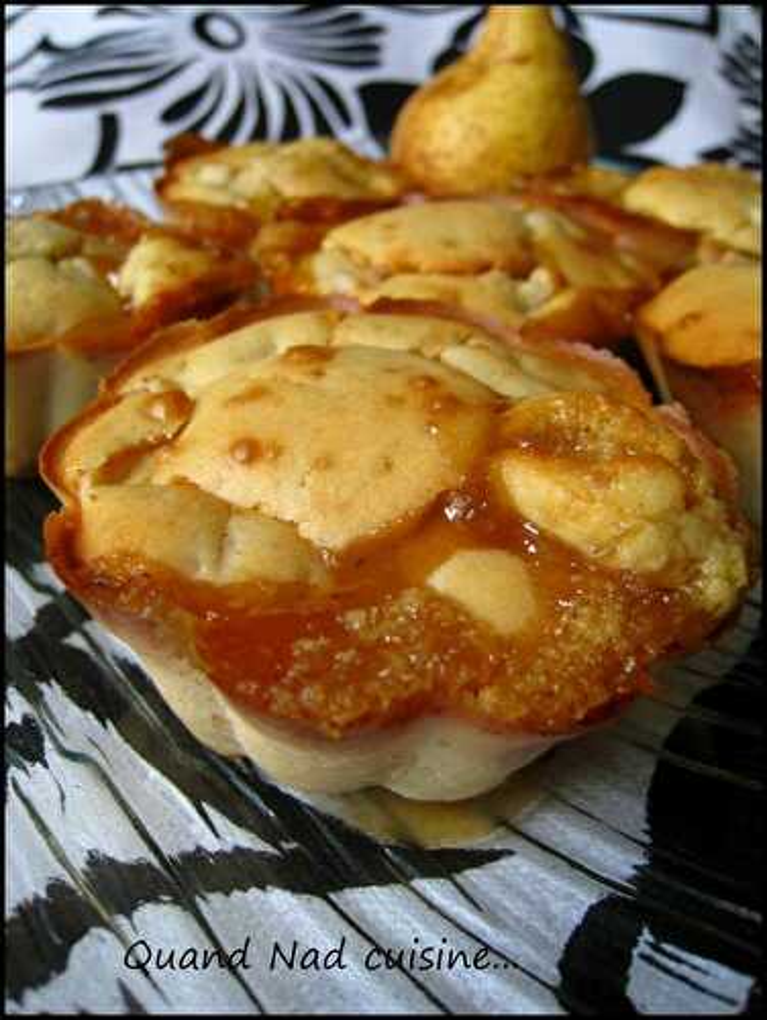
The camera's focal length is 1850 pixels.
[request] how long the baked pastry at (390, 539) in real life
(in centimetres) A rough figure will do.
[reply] About 8 cm.
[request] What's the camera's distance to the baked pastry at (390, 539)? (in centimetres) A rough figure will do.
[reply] About 22 cm.
